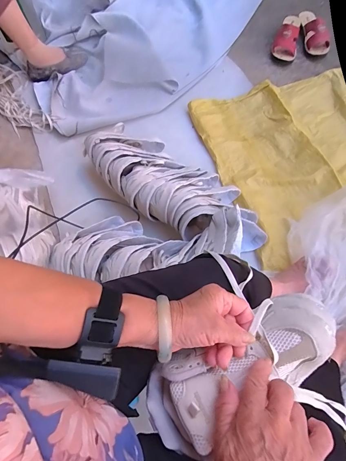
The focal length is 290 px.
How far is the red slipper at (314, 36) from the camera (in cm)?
109.8
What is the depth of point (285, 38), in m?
1.05
